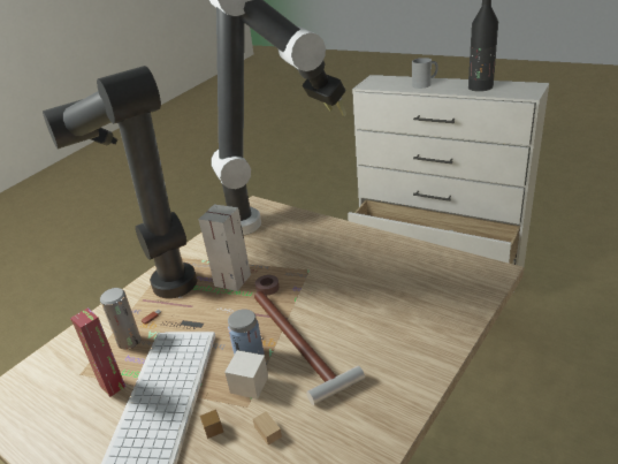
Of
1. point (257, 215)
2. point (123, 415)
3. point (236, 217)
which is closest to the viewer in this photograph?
point (123, 415)

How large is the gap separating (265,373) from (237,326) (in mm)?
105

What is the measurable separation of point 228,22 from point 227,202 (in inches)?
18.13

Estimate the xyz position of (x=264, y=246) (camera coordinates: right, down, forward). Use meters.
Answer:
(-0.118, 0.039, 1.455)

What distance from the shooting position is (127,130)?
1.04 metres

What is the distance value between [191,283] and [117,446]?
453mm

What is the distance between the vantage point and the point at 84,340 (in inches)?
38.66

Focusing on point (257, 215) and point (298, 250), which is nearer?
point (298, 250)

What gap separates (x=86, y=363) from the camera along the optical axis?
3.753 ft

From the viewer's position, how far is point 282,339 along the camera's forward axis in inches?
45.53

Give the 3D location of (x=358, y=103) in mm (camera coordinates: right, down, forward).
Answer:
(200, -525, 2295)

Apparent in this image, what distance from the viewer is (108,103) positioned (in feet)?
3.24

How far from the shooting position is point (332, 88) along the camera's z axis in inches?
54.24

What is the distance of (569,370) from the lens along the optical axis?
80.44 inches

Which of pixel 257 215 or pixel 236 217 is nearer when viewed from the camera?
pixel 236 217

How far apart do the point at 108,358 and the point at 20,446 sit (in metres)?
0.22

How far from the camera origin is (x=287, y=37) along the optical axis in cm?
126.0

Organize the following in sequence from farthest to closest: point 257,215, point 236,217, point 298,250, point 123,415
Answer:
point 257,215
point 298,250
point 236,217
point 123,415

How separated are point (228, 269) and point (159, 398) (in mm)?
353

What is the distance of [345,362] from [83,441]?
50.9 cm

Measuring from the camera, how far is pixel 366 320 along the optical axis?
1182 millimetres

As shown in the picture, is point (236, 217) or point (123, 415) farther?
point (236, 217)

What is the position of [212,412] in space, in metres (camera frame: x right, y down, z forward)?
(-0.171, 0.320, 0.969)
